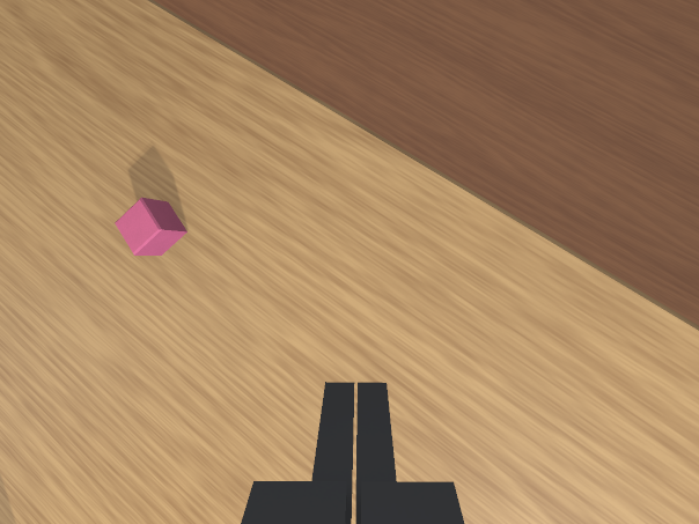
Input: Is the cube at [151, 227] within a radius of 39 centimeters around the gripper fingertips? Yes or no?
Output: Yes
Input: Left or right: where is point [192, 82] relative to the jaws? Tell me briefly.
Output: Measured against the claw, point [192, 82] lies left.
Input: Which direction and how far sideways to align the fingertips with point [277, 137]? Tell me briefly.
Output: The side offset from the fingertips to point [277, 137] works out to 4.5 centimeters left.
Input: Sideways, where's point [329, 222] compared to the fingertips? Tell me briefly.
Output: The off-center distance of point [329, 222] from the gripper centerline is 1.5 centimeters left.
